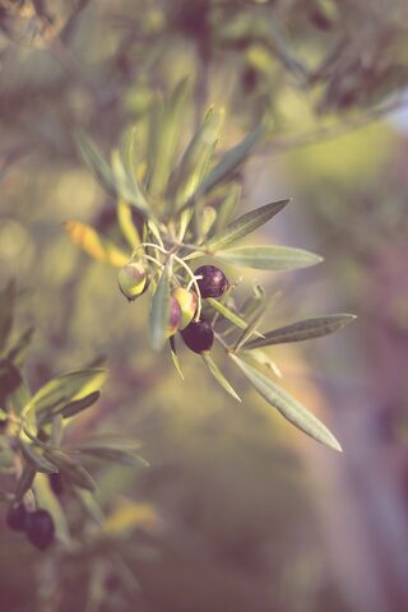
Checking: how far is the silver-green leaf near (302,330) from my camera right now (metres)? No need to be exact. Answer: Depth: 0.44 m.
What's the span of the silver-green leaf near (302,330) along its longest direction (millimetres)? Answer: 48 mm or so.
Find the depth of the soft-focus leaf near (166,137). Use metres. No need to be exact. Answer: The camera is 0.52 m from the soft-focus leaf near (166,137).
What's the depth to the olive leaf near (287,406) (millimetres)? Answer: Roughly 421 mm from the viewpoint.
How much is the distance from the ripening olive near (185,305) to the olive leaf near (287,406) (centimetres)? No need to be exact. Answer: About 6 cm apart.
